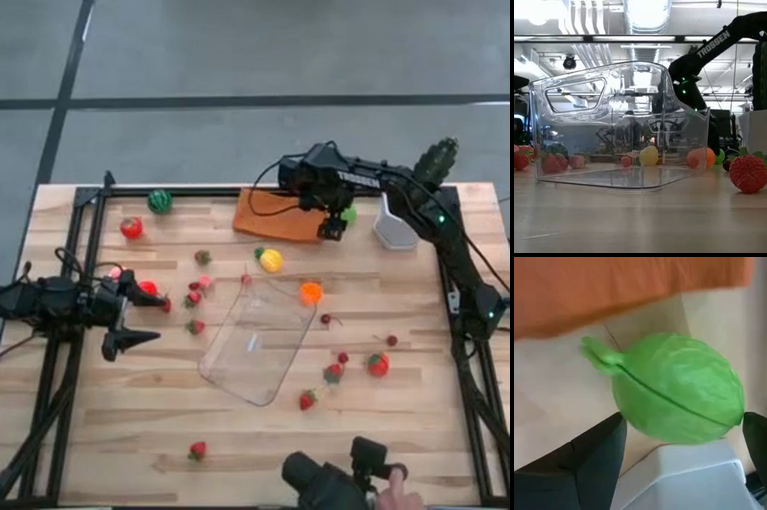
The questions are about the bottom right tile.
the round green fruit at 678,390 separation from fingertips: 2.7 centimetres
